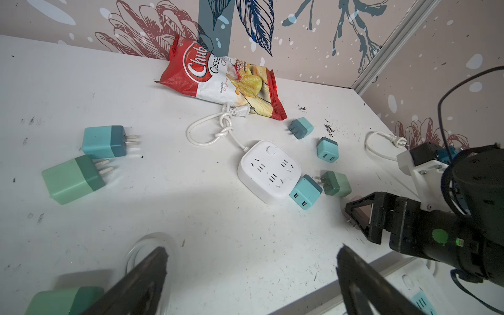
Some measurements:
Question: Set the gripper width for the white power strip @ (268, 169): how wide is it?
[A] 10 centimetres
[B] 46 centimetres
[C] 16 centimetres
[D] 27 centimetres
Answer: [A] 10 centimetres

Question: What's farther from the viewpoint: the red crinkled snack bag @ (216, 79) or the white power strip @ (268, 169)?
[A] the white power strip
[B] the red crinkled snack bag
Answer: [B] the red crinkled snack bag

